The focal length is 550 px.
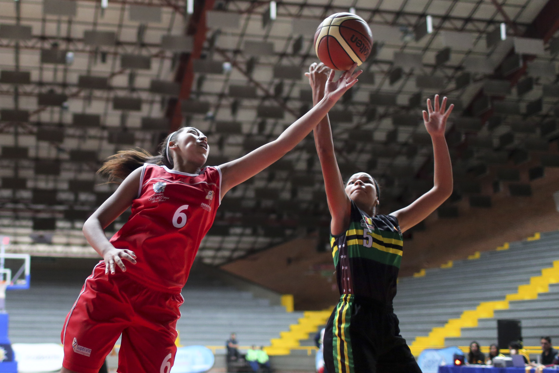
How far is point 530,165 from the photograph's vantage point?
20125mm

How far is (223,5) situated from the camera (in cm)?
1516

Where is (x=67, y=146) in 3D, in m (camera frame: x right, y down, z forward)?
(-7.98, -1.51, 20.55)

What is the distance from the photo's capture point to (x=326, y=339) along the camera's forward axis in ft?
8.00

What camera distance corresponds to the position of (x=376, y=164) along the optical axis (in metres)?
20.6

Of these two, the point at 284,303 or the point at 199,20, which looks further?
the point at 284,303

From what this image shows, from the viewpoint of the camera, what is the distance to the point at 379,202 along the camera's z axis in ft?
10.1

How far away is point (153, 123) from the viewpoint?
635 inches

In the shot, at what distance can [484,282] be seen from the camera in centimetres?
1658

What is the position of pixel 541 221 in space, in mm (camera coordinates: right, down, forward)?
(9141, 1227, 19000)

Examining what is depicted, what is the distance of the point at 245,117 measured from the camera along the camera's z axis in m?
19.5

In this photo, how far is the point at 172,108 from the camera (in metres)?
17.7

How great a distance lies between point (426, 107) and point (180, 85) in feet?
27.5

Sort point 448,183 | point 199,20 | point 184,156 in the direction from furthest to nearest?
point 199,20 > point 448,183 > point 184,156

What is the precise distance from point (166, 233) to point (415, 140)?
1611 centimetres

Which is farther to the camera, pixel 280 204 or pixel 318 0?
pixel 280 204

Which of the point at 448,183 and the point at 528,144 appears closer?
the point at 448,183

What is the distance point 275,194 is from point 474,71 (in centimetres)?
838

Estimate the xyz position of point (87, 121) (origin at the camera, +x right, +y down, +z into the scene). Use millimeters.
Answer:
(-5721, -1927, 16203)

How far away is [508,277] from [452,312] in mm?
1957

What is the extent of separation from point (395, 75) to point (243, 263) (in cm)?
1663

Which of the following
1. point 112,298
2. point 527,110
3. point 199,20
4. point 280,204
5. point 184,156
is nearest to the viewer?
point 112,298

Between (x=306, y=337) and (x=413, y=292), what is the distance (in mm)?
4191
